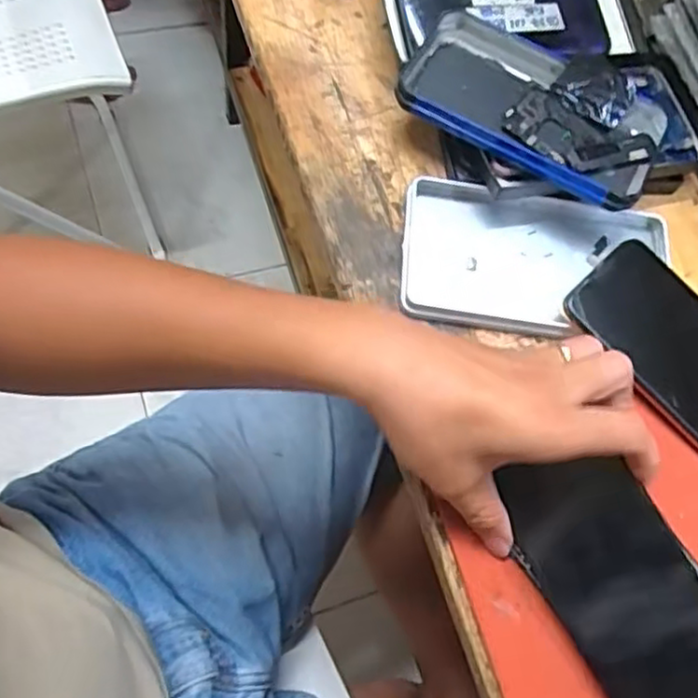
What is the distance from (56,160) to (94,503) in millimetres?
883

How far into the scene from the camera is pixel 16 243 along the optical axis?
344 mm

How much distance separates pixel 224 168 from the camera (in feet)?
4.413

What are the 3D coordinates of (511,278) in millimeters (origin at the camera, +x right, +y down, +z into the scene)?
(106, -44, 454)

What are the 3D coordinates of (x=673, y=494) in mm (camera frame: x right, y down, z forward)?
(192, 87, 400)

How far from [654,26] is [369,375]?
39.4 centimetres

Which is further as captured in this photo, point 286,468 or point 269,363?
point 286,468

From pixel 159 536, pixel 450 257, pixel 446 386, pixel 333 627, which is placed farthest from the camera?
pixel 333 627

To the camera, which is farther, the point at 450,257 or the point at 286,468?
the point at 286,468

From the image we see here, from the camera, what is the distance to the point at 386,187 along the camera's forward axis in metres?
0.478

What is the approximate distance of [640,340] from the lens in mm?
420

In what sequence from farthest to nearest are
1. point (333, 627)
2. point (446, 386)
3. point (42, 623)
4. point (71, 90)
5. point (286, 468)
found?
point (333, 627), point (71, 90), point (286, 468), point (42, 623), point (446, 386)

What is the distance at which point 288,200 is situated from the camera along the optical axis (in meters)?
1.120

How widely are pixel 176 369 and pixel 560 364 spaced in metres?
0.197

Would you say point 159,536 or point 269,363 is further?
point 159,536

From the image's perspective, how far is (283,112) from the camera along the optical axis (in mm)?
493

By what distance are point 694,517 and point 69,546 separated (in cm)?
40.7

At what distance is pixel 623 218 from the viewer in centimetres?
48.4

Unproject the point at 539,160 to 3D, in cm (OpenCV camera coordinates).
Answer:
(12.2, -11.8, 44.9)

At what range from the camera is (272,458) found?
56.5 centimetres

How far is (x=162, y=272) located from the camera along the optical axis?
0.342m

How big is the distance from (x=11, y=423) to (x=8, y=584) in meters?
0.772

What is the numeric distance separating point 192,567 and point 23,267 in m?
0.263
